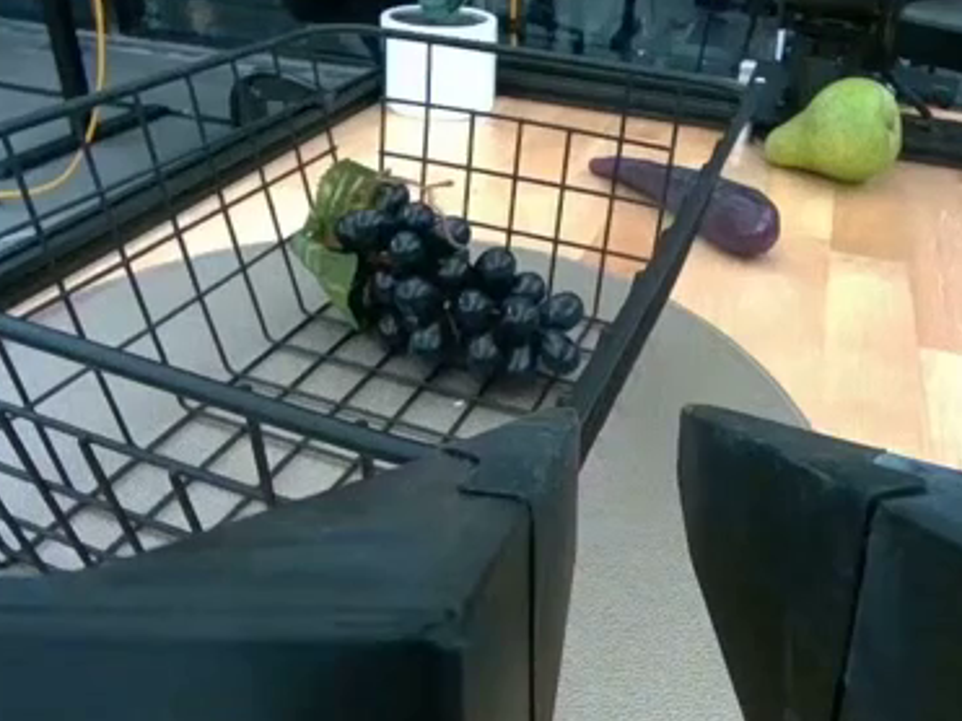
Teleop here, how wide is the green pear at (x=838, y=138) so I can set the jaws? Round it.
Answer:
8 cm.
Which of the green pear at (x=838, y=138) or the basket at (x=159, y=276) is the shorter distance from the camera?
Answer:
The basket.
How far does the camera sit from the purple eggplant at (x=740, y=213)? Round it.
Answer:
53 cm.
